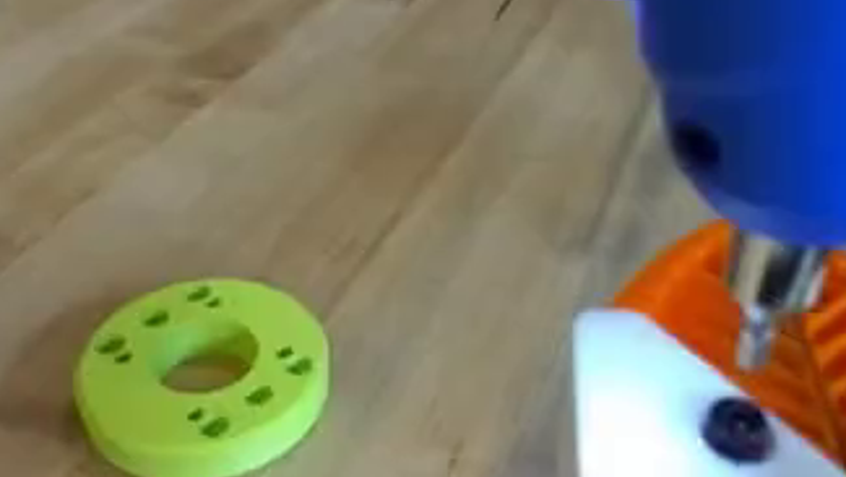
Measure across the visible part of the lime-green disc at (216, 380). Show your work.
Actual span ≈ 8.7 cm
Edge pixels: (76, 380), (326, 380)
Span in the image = 326 - 76 = 250 px
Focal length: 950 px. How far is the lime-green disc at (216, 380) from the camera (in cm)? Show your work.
Distance = focal length * actual span / span in the image = 950 * 8.7 / 250 = 33.1 cm
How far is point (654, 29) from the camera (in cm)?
9.7
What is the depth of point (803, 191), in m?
0.10
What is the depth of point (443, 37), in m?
0.61
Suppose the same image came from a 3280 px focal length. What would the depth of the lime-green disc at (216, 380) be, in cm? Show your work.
Distance = focal length * actual span / span in the image = 3280 * 8.7 / 250 = 114.1 cm
